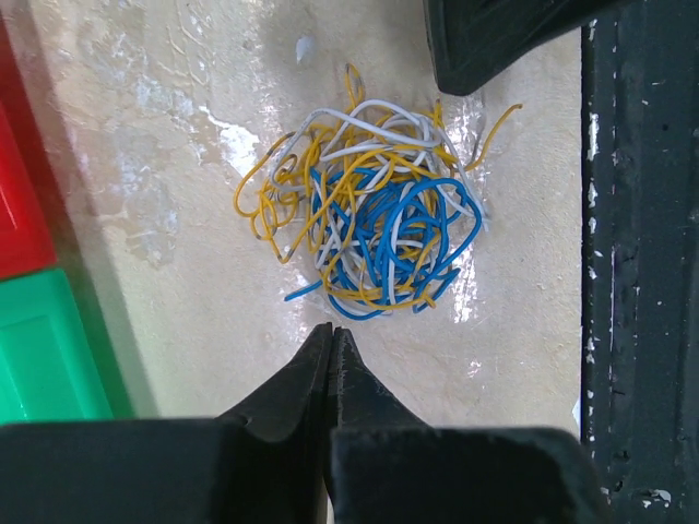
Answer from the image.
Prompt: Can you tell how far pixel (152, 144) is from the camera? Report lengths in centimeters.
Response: The camera is 17.6 cm from pixel (152, 144).

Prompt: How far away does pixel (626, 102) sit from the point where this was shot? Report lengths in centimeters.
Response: Roughly 16.6 cm.

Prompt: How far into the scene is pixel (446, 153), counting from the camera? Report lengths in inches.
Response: Maybe 6.6 in.

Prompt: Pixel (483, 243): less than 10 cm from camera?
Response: no

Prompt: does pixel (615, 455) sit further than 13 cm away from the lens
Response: yes

